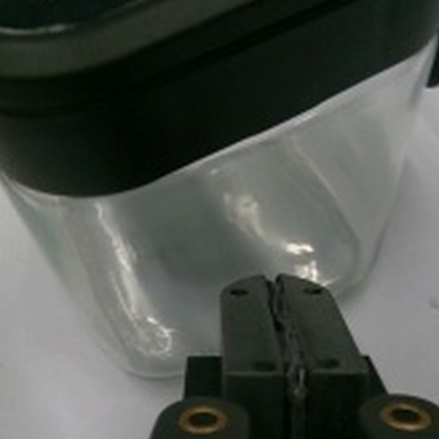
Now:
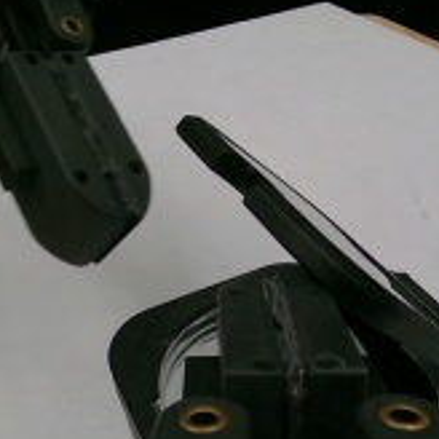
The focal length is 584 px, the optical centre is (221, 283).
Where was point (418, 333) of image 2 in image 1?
moved
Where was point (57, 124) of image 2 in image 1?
out of view
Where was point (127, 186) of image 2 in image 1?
moved
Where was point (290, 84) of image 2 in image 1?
out of view
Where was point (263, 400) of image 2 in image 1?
on the gripper
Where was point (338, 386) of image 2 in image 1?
on the gripper
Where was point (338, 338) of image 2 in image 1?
on the gripper
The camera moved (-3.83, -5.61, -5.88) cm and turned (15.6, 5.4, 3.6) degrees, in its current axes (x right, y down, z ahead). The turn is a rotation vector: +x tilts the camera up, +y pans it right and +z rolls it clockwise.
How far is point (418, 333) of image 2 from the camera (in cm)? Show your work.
Same point in image 1: it moved, so can't triangulate
Estimated depth ≈ 10.2 cm
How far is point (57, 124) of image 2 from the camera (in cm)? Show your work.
Same point in image 1: out of view, so can't triangulate
Estimated depth ≈ 13.3 cm
